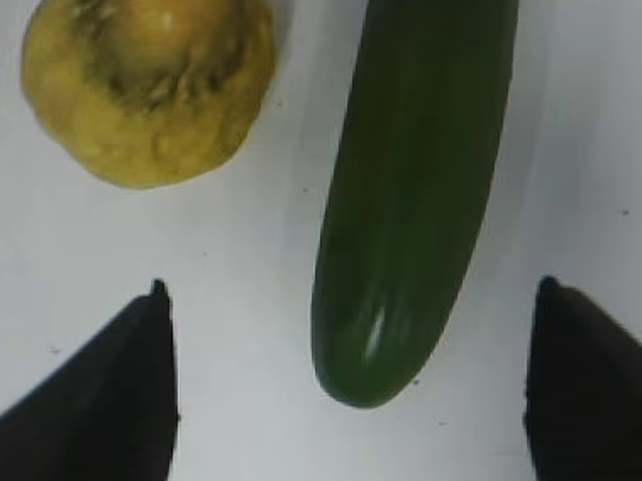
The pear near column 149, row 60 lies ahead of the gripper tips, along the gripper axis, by 10 centimetres.
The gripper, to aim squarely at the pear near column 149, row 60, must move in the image up.
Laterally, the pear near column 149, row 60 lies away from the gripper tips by 5 centimetres to the left.
